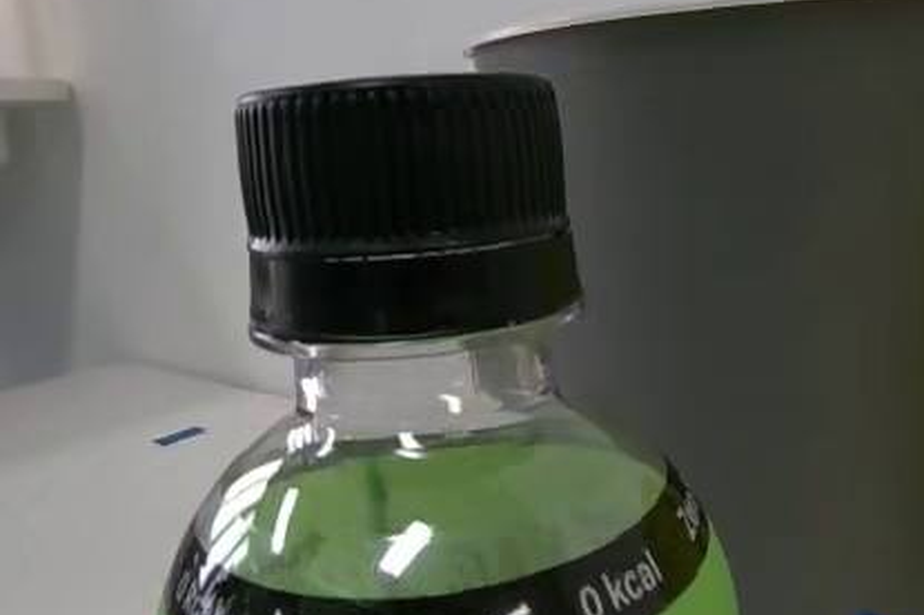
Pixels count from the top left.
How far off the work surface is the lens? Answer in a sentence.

The camera is 208 mm above the work surface.

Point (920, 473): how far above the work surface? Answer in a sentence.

Measured up from the work surface, point (920, 473) is at 88 mm.

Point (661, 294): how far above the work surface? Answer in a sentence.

Relative to the work surface, the height of point (661, 294) is 152 mm.

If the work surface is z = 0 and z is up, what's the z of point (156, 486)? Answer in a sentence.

Point (156, 486) is 0 mm above the work surface.

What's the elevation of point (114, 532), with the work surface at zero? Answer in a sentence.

Measured up from the work surface, point (114, 532) is at 0 mm.

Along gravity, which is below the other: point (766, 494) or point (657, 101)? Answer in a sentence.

The one that's lower is point (766, 494).

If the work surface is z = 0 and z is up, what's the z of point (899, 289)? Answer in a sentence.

Relative to the work surface, the height of point (899, 289) is 151 mm.

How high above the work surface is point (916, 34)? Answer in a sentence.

Point (916, 34) is 218 mm above the work surface.

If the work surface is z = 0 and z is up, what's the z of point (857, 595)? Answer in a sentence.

Relative to the work surface, the height of point (857, 595) is 47 mm.

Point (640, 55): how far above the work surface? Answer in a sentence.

Measured up from the work surface, point (640, 55) is at 218 mm.

